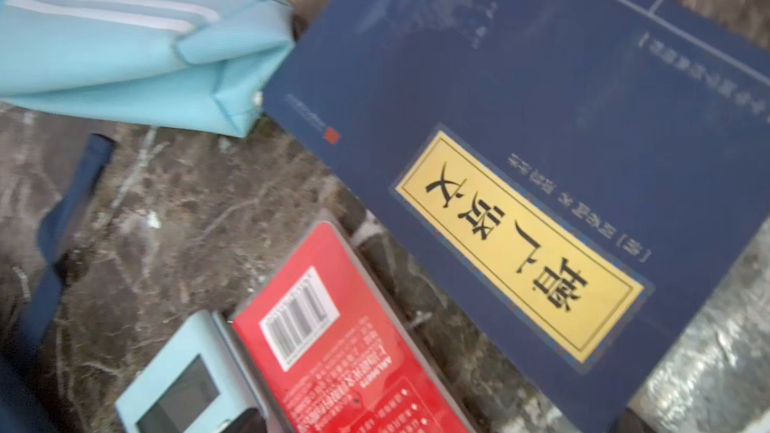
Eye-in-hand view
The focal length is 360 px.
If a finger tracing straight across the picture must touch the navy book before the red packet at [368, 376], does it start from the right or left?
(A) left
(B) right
B
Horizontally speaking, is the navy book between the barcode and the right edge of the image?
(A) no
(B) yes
B
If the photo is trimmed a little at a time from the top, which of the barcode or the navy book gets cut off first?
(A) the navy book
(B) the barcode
A
